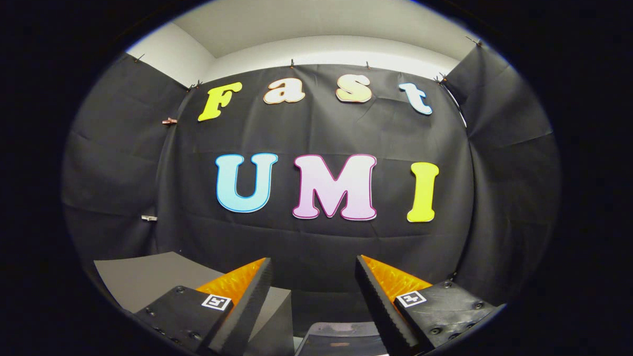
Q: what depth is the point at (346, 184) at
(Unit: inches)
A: About 28.4 in.
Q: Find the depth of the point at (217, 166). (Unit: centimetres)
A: Close to 91.0 cm.
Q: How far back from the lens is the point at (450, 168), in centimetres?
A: Approximately 69.5 cm.
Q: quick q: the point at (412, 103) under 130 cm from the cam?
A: Yes
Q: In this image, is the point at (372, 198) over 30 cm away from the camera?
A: Yes
